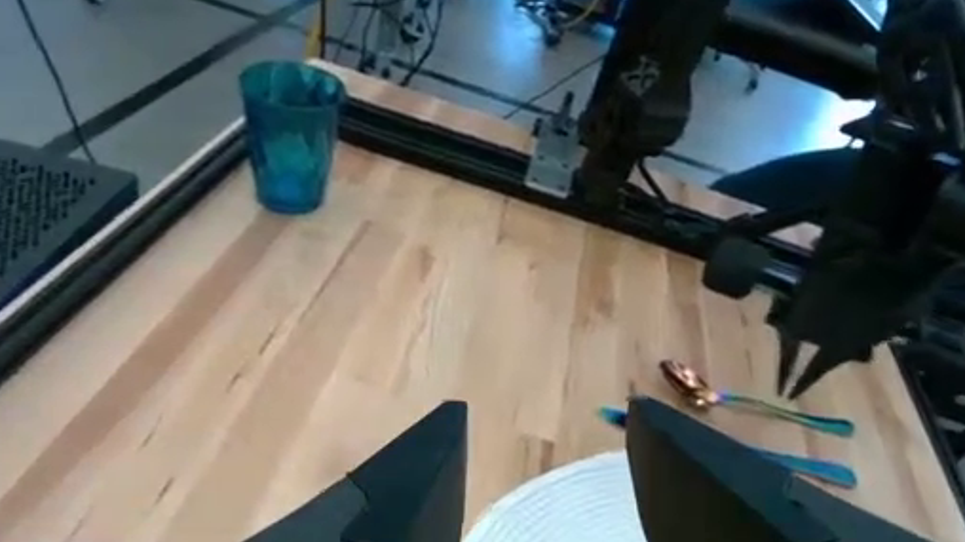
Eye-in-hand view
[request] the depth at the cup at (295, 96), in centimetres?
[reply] approximately 56.0 cm
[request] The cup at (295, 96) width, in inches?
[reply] approximately 3.0 in
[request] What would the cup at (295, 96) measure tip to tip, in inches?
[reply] approximately 5.2 in
